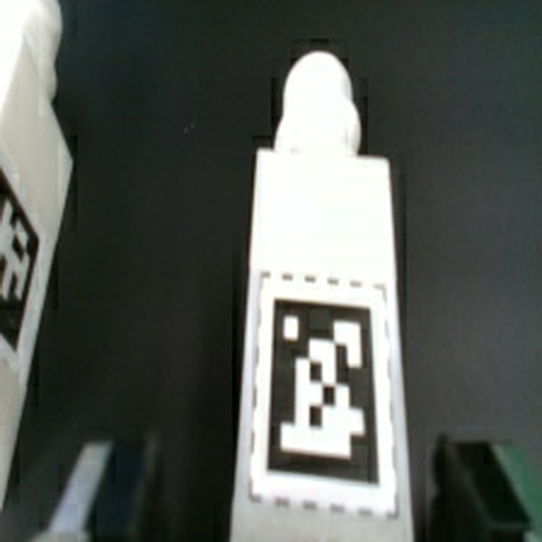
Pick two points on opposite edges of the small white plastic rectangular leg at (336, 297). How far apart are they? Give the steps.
True size ≈ 3.0 cm
Edge pixels: (248, 297), (395, 297)
Size in the image = 395 - 248 = 147 px
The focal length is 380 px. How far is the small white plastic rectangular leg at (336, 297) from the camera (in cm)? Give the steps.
Distance = focal length * true size / size in the image = 380 * 3.0 / 147 = 7.8 cm
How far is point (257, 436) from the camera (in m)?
0.068
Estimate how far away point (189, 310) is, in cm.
11.1
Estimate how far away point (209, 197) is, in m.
0.124
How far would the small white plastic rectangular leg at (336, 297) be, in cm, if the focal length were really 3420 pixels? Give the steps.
Distance = focal length * true size / size in the image = 3420 * 3.0 / 147 = 69.8 cm
